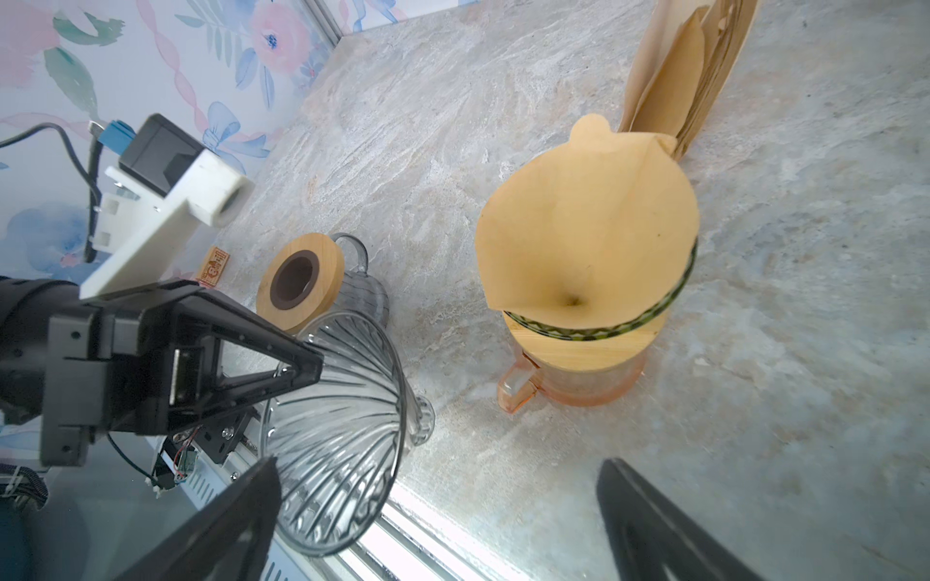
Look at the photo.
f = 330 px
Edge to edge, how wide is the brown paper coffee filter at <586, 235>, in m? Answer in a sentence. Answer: Width-wise, the brown paper coffee filter at <586, 235> comes in at 0.093 m.
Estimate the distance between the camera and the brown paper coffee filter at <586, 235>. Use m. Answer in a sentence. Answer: The range from the camera to the brown paper coffee filter at <586, 235> is 0.190 m.
